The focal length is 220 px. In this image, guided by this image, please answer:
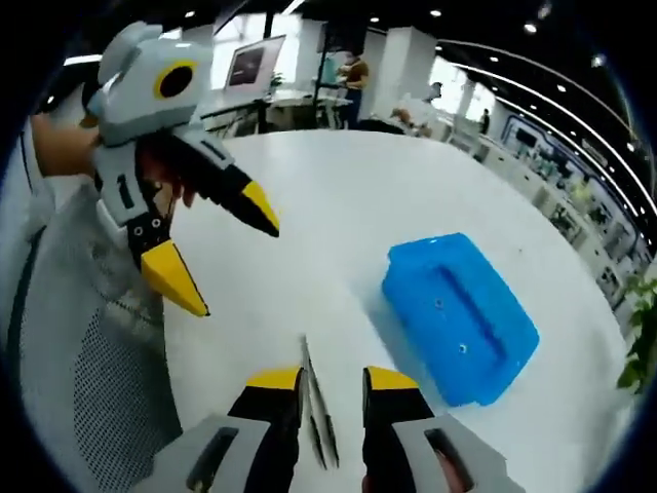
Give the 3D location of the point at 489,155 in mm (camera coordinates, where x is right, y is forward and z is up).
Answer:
(1788, 1763, 1198)

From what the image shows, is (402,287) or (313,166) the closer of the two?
(402,287)

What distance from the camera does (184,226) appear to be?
0.261 metres

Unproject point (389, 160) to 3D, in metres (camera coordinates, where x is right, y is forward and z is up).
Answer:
(0.148, 0.498, 0.256)

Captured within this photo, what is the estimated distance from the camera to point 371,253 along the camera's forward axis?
0.266 m

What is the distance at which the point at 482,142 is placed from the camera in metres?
1.840

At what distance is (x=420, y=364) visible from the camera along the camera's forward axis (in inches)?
6.93

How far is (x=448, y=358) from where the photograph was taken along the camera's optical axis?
0.142 metres

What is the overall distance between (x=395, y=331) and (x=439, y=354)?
0.055 meters

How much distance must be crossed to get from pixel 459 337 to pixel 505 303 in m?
0.064

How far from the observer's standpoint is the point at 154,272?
88mm

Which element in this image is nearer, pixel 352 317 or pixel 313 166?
pixel 352 317

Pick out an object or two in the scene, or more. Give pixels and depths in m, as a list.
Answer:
- tweezers (321, 406): 0.146 m

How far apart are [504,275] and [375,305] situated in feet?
0.807

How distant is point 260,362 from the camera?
164 millimetres

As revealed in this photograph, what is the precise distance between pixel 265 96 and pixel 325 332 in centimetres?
69.6

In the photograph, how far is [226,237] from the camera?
255 mm

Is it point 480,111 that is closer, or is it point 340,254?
point 340,254
